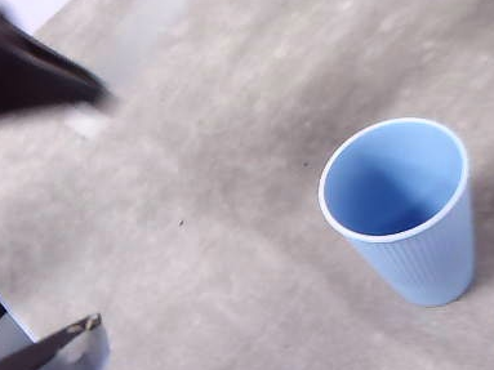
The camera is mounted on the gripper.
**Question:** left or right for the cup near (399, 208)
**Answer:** right

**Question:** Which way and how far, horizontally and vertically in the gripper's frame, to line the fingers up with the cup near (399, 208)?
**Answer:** 5.8cm to the right, 5.8cm down

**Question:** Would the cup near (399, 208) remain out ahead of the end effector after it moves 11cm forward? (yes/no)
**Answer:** yes

